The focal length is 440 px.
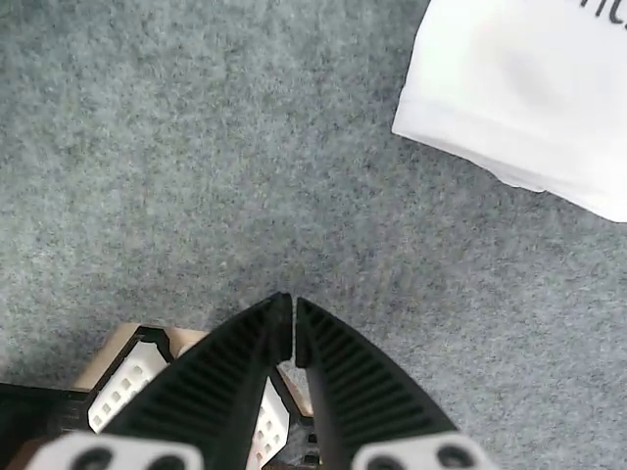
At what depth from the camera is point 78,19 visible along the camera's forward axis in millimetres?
185

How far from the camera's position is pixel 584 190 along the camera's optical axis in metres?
0.179

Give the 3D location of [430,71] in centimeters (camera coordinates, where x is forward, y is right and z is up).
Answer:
(16.5, 4.5, 5.9)

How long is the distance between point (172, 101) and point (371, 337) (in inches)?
6.12

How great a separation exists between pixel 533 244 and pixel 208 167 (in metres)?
0.161

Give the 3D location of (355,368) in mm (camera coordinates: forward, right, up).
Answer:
(101, 10, -31)

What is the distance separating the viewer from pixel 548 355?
24.4 centimetres

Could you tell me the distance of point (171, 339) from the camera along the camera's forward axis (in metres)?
0.246

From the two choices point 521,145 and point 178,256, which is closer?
point 521,145

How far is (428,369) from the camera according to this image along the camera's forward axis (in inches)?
9.83

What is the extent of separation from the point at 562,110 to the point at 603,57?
23mm

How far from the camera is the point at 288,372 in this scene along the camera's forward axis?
0.254 metres

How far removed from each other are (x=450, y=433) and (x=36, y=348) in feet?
0.816

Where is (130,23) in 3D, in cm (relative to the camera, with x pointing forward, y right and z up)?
(18.5, -7.4, 8.6)

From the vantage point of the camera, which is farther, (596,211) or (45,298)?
(45,298)

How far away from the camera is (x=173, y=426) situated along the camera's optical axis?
82 mm

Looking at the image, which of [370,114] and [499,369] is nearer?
[370,114]

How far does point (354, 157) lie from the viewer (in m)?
0.204

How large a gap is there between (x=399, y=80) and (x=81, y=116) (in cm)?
14.1

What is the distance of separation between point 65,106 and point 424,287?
0.625ft

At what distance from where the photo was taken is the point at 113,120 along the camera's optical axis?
7.89 inches
